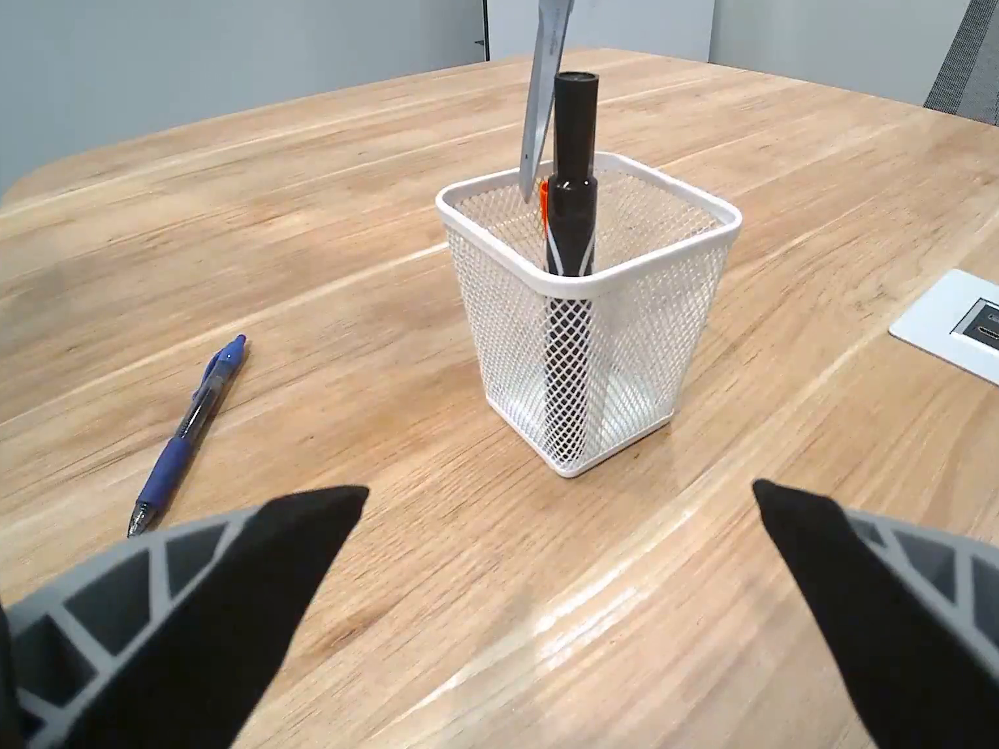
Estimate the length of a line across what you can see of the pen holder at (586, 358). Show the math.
Physical span ≈ 10.9 cm
Edge pixels: (474, 340), (720, 277)
Span in the image = √((720 - 474)² + (340 - 277)²) = 254 px
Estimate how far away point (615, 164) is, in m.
0.29
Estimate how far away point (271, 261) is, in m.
0.44
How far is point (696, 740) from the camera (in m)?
0.19
